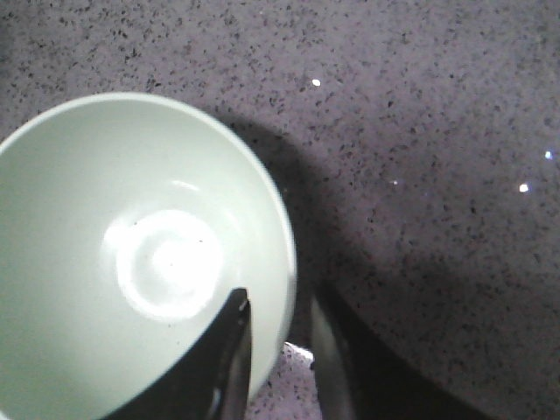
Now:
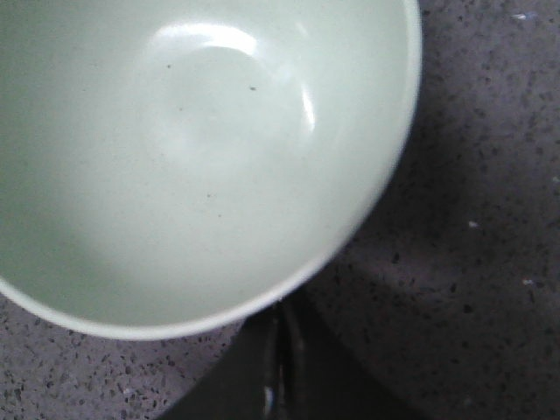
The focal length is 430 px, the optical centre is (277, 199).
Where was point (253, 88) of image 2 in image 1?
[200, 241]
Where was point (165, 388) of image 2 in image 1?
out of view
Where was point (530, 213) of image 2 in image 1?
[406, 329]
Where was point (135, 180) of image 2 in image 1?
[112, 320]
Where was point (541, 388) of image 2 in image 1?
out of view
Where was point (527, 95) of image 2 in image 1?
[398, 241]
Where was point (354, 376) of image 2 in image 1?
on the gripper
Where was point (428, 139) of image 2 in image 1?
[331, 275]
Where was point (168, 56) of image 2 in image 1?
[133, 219]
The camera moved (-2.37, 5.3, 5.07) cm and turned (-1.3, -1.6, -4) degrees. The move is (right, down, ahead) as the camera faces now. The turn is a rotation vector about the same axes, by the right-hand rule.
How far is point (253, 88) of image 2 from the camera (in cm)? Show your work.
Match in image 1: (200, 241)
Lens distortion: small
Corrected for the turn = (200, 241) rotated by (1.3, 1.6, 4) degrees = (210, 226)
Shift in y = 226 - 88 = 138 px
Pixels from centre = 226 - 199 = 27 px
Depth = (focal length * move down - pixels from centre * move ahead) / shift = (430 * 5.3 - 27 * 5.07) / 138 = (2279 - 136.89) / 138 = 2142.11 / 138 = 15.5 cm
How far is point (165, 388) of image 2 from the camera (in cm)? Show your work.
Match in image 1: out of view, so can't triangulate
Depth by eye ~ 15.7 cm
